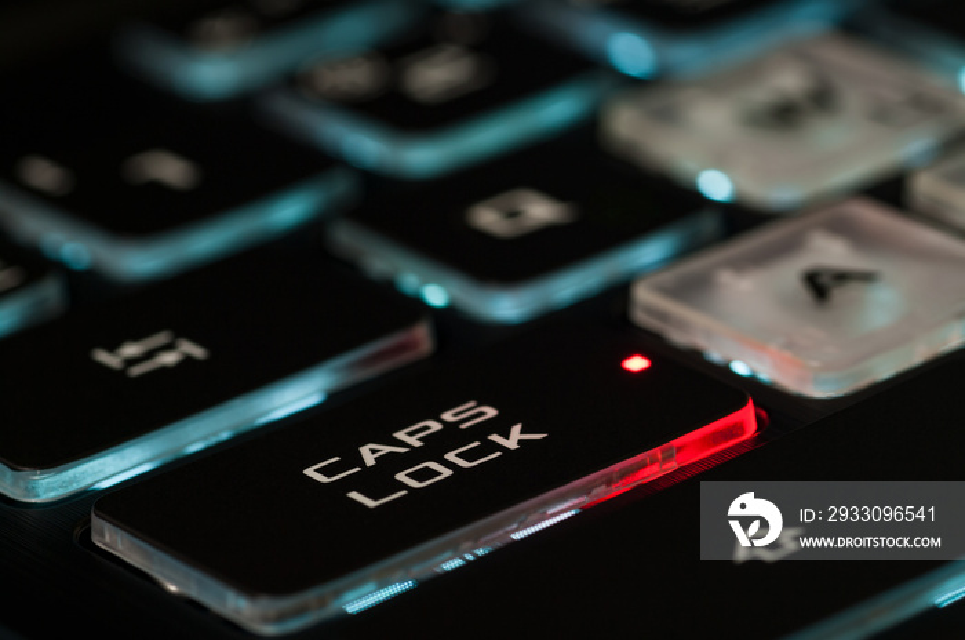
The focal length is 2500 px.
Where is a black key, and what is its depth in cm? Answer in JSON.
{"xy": [418, 475], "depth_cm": 10.6}
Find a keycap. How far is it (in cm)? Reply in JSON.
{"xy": [525, 232], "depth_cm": 12.7}
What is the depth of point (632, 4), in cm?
15.4
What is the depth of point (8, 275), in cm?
12.6
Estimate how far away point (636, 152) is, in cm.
13.9
